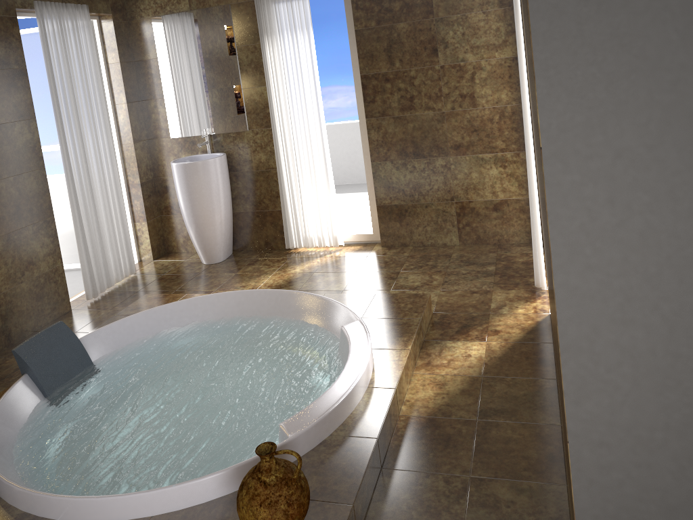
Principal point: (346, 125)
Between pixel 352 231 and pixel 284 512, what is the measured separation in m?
3.74

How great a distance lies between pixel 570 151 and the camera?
649 millimetres

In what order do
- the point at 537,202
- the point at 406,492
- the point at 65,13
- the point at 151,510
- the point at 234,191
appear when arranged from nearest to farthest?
the point at 151,510, the point at 406,492, the point at 537,202, the point at 65,13, the point at 234,191

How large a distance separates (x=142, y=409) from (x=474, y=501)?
5.05 feet

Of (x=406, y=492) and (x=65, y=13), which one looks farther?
(x=65, y=13)

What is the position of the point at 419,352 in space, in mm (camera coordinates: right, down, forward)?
(384, 1187, 3060)

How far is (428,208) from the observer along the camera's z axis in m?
4.66

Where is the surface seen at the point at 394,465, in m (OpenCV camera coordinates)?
(0.19, 1.30, 2.24)

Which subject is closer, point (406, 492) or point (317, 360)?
point (406, 492)

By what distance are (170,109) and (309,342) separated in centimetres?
279

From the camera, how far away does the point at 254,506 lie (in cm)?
175

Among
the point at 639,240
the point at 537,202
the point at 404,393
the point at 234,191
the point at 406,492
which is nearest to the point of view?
the point at 639,240

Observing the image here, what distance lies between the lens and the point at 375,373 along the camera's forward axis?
2.68m

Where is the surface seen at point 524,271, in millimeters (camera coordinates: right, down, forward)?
(1203, 983, 3947)

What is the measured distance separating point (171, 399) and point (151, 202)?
2777 millimetres

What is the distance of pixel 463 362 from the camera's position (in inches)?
114

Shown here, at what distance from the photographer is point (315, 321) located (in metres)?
3.37

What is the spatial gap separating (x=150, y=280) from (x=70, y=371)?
1638mm

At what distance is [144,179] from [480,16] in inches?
126

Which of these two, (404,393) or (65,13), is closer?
(404,393)

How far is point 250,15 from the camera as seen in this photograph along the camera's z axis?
486cm

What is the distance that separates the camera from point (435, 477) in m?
2.15

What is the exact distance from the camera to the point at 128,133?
5.13m
